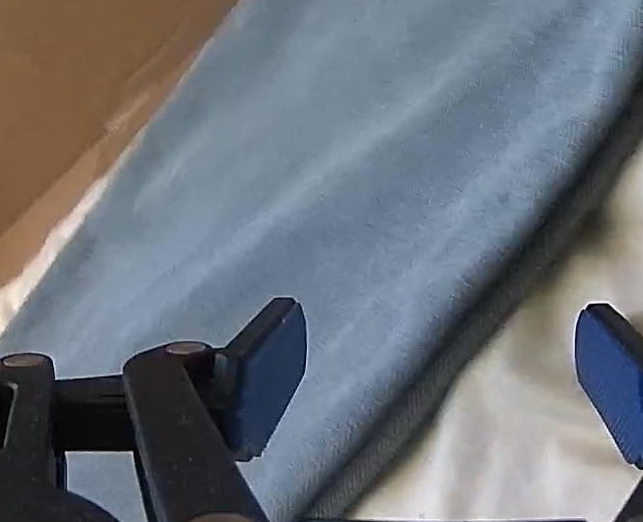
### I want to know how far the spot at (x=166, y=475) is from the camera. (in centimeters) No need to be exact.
approximately 7 centimeters

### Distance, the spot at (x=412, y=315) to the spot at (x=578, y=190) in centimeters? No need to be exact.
approximately 5 centimeters

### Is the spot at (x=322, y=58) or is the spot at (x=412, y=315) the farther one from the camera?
the spot at (x=322, y=58)

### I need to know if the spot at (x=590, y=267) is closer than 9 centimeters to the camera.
no

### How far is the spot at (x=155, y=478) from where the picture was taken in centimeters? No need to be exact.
approximately 7 centimeters

